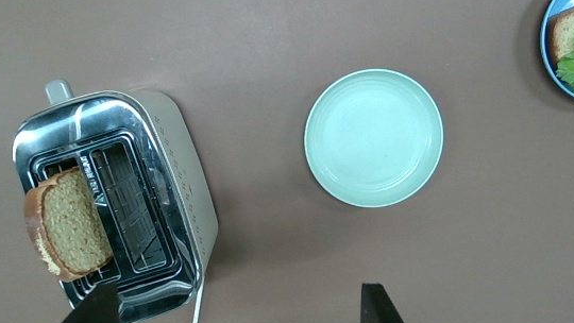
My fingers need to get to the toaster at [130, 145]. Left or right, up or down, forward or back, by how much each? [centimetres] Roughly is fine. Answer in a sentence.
Reaching the toaster means the fingers travel 13 centimeters to the left, 3 centimeters up and 26 centimeters forward.
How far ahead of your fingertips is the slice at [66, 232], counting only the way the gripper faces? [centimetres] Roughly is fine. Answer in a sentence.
The slice at [66, 232] lies ahead of the gripper tips, along the gripper axis, by 23 centimeters.
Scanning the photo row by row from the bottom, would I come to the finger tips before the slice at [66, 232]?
Yes.
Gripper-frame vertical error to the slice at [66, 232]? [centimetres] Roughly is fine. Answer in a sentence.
The gripper's vertical error to the slice at [66, 232], expressed in its own frame, is 5 centimeters down.
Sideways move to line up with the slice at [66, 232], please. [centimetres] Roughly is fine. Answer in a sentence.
Seen from the wrist camera, the slice at [66, 232] is offset from the fingertips by 19 centimeters to the left.
